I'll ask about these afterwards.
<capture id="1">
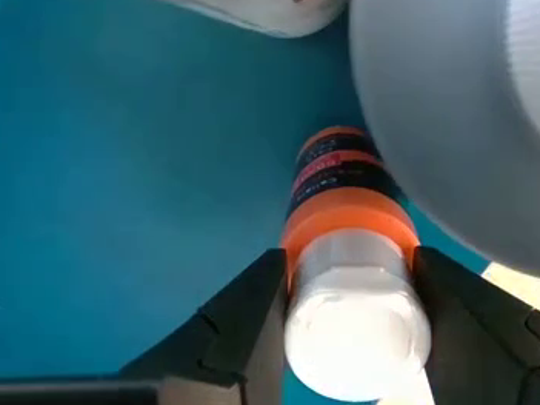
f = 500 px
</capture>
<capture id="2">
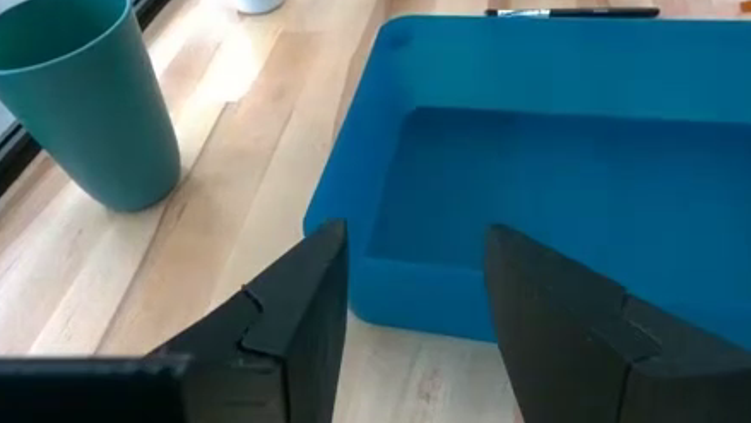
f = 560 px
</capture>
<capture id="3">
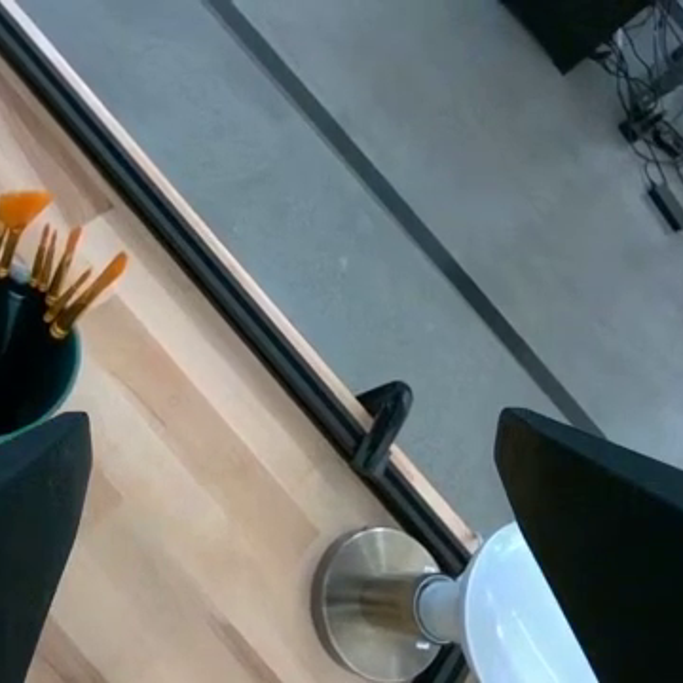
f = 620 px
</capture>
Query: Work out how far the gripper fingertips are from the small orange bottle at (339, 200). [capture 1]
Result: 1.7cm.
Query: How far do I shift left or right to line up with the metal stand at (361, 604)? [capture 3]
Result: 6.2cm right.
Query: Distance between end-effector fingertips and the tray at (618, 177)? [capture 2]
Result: 25.3cm.
